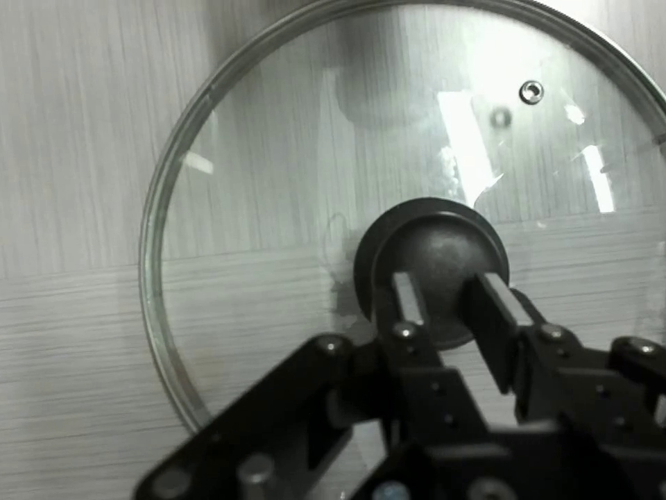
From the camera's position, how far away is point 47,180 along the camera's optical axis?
247 millimetres

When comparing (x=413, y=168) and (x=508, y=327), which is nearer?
(x=508, y=327)

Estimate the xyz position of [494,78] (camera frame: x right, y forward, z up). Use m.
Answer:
(0.072, 0.223, 0.076)

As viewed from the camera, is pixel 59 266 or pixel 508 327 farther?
pixel 59 266

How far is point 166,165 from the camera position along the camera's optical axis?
0.235 meters

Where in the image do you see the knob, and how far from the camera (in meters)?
(438,239), 0.175 meters

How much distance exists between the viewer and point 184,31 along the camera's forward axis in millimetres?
238

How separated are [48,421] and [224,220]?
0.129 metres

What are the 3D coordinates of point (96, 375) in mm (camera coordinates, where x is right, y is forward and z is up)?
(-112, 247, -60)

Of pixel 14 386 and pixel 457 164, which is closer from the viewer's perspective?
pixel 457 164

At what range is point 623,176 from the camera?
0.220 meters

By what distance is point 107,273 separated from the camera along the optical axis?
24.5 centimetres

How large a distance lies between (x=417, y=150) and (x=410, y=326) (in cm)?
12.0

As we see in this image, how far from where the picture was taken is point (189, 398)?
0.238m

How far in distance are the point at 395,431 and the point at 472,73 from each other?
0.554ft

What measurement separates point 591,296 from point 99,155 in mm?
235

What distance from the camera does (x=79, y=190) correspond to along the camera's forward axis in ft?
0.805

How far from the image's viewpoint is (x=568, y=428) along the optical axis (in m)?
0.092
